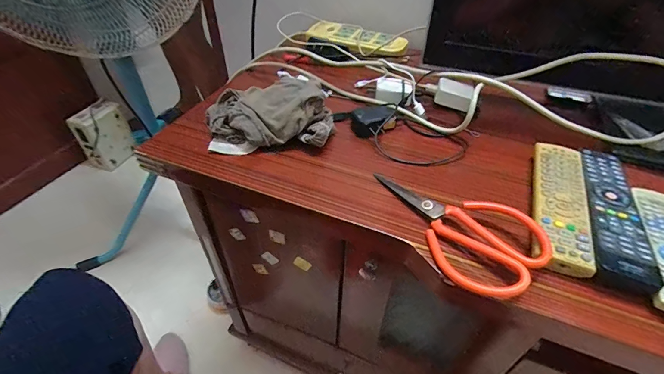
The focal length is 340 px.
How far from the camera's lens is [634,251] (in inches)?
12.09

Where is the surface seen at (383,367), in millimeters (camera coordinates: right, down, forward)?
(103, 360, 681)

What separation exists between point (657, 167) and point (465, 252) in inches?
11.69

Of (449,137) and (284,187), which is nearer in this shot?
(284,187)

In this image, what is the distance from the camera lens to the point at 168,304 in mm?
1093

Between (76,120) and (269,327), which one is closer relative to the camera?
(269,327)

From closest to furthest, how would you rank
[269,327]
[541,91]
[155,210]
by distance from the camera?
1. [541,91]
2. [269,327]
3. [155,210]

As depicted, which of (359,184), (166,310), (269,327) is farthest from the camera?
(166,310)

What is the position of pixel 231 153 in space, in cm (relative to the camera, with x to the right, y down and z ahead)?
(-13.1, -4.4, 44.5)

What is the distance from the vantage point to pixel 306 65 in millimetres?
675

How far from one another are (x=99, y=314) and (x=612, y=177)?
0.748 m

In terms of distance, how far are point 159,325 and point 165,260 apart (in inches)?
10.19

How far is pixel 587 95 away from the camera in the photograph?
547mm

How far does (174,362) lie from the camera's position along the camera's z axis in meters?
0.910

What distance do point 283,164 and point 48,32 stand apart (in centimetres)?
70.9

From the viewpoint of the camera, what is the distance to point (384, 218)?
36.6 cm

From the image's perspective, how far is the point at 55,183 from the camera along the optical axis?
68.06 inches

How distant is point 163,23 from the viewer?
70.1 centimetres

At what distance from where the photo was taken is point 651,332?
0.281 meters

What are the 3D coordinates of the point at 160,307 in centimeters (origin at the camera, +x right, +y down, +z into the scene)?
(-54.8, 38.6, 109.1)

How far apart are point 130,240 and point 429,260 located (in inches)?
52.07

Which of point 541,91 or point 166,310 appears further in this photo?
point 166,310

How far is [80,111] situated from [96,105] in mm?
123
